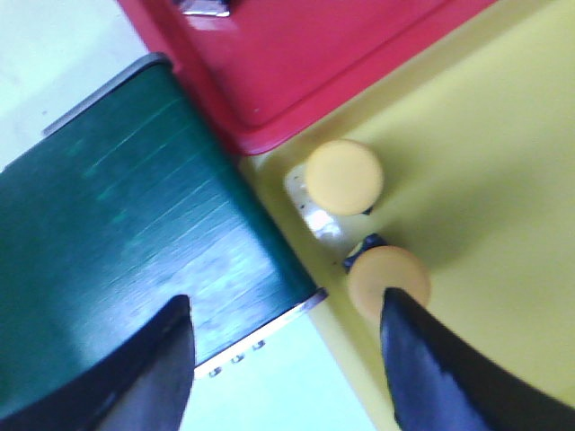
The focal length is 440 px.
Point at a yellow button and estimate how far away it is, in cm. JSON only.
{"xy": [344, 172], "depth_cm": 21.5}
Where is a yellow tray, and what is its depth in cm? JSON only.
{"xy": [470, 126], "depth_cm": 28.1}
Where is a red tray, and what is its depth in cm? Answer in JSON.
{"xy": [266, 69], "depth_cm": 30.0}
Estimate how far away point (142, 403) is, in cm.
7.6
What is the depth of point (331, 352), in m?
0.27
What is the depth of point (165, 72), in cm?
24.3
